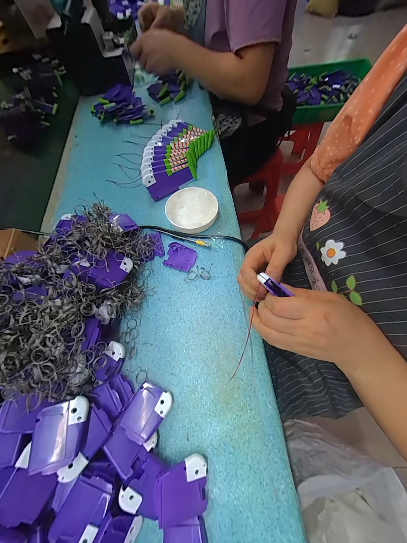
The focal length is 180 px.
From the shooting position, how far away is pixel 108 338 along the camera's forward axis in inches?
11.26

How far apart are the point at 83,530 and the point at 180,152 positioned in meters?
0.60

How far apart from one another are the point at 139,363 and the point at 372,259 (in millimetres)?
348

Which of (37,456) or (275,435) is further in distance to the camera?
(275,435)

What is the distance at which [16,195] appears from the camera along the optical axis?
28.62 inches

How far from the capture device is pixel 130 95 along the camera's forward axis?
56.0cm

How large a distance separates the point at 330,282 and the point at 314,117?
43.88 inches

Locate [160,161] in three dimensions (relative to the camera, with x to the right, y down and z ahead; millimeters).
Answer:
(-96, -244, 399)

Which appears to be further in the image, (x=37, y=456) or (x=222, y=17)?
(x=222, y=17)

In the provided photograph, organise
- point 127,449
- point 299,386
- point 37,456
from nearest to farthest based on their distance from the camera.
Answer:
point 37,456 → point 127,449 → point 299,386

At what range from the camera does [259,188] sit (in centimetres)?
133.7

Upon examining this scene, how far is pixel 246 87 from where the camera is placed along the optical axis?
0.46m

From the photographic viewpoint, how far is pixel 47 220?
0.43 metres

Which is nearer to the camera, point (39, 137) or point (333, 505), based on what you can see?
point (333, 505)

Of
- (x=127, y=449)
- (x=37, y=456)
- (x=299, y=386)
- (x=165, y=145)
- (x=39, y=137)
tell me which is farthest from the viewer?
(x=39, y=137)

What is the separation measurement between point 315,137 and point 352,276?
1239 mm

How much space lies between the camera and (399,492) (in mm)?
442

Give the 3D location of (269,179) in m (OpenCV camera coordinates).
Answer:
(0.326, -0.453, 0.881)

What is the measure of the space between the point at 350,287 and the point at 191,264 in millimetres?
240

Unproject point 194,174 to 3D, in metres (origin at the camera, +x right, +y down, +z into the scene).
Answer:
(-0.022, -0.229, 0.422)

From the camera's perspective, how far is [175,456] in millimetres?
240

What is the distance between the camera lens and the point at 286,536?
20.5 centimetres

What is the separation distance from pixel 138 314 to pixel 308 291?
0.27 metres
